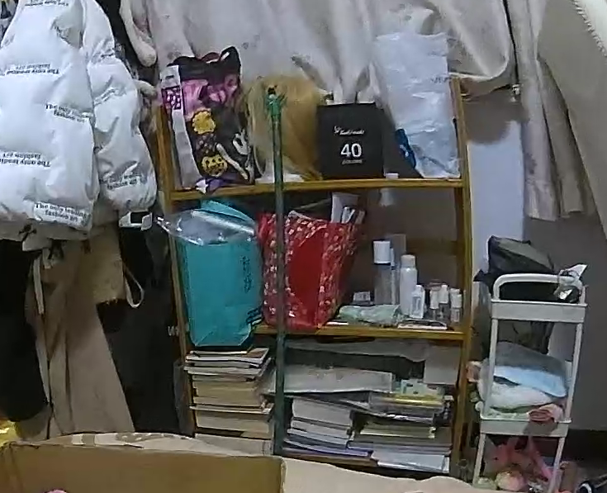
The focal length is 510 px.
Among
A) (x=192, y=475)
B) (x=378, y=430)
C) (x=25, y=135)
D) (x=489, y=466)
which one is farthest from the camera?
(x=378, y=430)

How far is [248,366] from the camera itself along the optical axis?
1.175 metres

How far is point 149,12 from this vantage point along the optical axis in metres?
1.327

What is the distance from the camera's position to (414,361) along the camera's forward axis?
47.06 inches

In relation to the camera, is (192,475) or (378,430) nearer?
(192,475)

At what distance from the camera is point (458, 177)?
1061 millimetres

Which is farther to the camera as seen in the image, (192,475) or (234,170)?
(234,170)

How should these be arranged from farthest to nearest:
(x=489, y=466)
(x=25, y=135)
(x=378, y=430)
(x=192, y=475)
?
(x=378, y=430) > (x=489, y=466) > (x=25, y=135) > (x=192, y=475)

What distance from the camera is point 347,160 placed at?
112.1 cm

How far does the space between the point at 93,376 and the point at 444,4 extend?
129.0 centimetres

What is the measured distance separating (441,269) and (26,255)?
1030mm

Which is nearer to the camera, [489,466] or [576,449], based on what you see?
[489,466]

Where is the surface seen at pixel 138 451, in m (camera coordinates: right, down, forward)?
(-0.127, 0.161, 0.363)

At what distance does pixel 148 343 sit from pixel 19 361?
348mm

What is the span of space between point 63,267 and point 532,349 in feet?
3.735

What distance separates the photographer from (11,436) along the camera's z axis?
1053mm

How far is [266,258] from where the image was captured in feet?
3.836

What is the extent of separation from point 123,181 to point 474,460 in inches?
40.90

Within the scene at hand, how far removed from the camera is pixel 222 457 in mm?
362

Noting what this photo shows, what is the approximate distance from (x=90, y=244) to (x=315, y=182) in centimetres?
57.3

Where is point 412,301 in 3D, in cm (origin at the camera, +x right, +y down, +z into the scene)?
(26.0, 12.1, 118.8)

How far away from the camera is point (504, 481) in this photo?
3.368 ft

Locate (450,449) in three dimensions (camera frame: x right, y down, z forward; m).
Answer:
(0.375, 0.461, 1.128)
